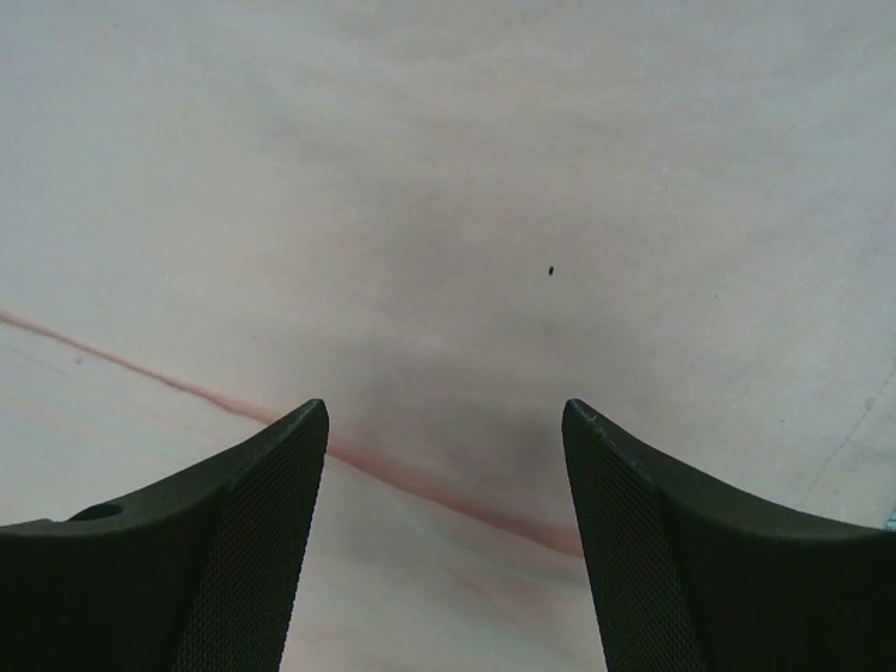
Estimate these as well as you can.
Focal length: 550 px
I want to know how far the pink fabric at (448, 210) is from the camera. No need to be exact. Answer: roughly 169 millimeters
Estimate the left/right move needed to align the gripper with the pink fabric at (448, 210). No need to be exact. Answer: right: 1 millimeter
